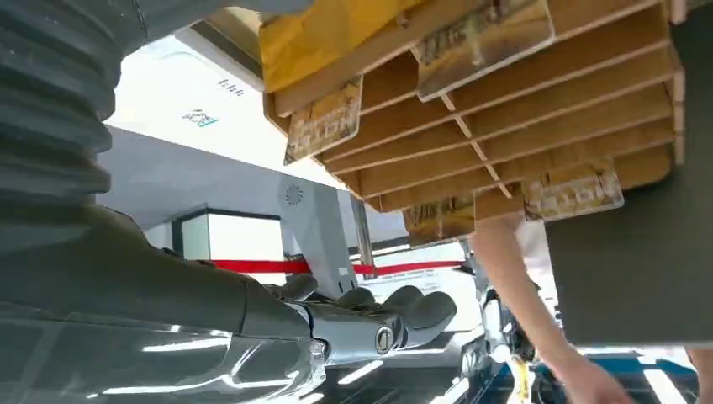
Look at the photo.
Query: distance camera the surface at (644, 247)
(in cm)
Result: Approx. 23.0 centimetres.
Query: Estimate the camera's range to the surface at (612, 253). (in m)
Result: Approx. 0.238 metres.
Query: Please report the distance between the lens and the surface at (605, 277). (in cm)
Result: Approx. 23.4 centimetres.
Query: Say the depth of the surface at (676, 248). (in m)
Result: Approx. 0.221 metres.
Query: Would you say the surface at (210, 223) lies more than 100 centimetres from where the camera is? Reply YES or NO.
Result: YES.
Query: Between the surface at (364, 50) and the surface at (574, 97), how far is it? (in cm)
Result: Approx. 11.7 centimetres.
